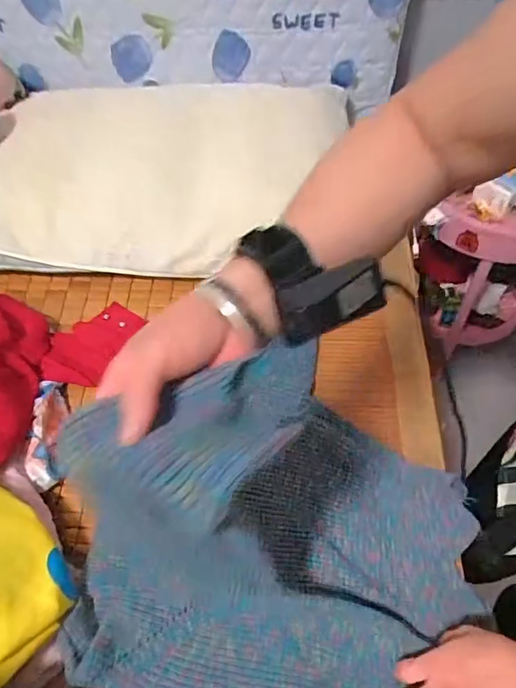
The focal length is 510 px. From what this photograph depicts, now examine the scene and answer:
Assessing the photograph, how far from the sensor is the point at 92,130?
80.5cm

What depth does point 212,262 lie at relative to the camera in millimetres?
801

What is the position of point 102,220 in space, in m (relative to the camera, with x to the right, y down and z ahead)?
(-0.234, -0.182, 0.779)

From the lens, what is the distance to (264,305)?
12.12 inches

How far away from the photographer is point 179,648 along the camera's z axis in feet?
1.601

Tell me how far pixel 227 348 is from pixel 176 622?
360mm

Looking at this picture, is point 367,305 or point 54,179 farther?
point 54,179

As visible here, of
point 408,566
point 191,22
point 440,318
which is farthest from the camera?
point 440,318

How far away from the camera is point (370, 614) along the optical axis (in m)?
0.506

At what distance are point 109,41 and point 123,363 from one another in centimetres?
86.5

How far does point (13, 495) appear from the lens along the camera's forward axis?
1.819 feet

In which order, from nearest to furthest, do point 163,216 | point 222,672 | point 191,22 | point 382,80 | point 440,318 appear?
point 222,672, point 163,216, point 191,22, point 382,80, point 440,318

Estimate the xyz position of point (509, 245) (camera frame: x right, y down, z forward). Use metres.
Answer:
(0.461, -0.176, 0.982)

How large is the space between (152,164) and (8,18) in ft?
1.423

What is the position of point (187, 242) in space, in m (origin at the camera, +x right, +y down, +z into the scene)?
(-0.110, -0.155, 0.806)

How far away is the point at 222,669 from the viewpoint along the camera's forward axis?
478mm

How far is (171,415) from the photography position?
0.938ft

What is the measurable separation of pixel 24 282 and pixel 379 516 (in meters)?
0.647

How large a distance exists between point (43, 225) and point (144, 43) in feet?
1.310

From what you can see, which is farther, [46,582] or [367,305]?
[46,582]

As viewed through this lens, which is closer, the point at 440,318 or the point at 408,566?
the point at 408,566

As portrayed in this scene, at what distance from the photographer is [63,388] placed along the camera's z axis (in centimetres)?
70.2

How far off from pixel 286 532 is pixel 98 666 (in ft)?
0.785
